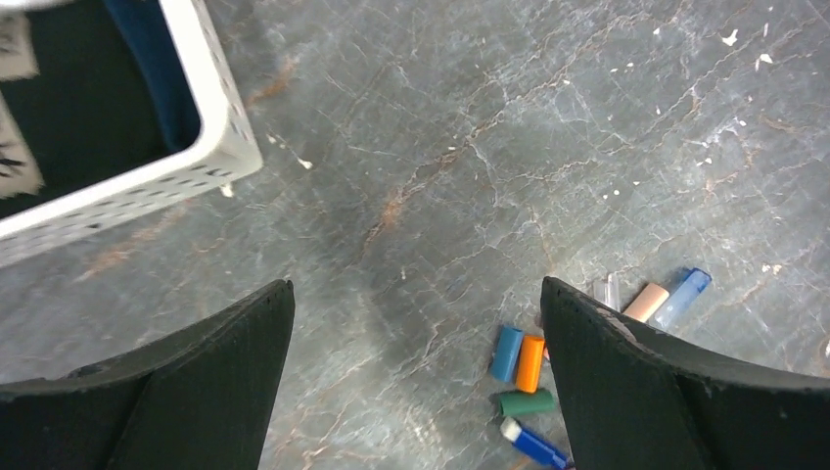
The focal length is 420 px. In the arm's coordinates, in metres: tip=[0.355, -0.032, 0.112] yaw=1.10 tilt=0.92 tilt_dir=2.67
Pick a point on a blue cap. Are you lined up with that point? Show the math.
Blue cap: pixel (502, 367)
Where the gripper would land, going straight down: (417, 274)
Offset right in the picture ≈ 0.048 m
Offset up in the picture ≈ -0.053 m
Picture right, in the arm's axes = (cos(yaw), sin(yaw)) = (cos(1.10), sin(1.10)) = (0.454, 0.891)
Picture up, in the arm's axes = (-sin(yaw), cos(yaw)) = (-0.891, 0.454)
Move = offset right * picture right + offset up * picture up = 0.048 * (0.454, 0.891) + (-0.053) * (-0.891, 0.454) = (0.069, 0.019) m
Goal = tip + move = (0.355, -0.032) + (0.069, 0.019) = (0.424, -0.013) m
Distance to move = sqrt(0.069^2 + 0.019^2) = 0.072 m
Lined up (within 0.02 m)? 0.072 >= 0.02, so no
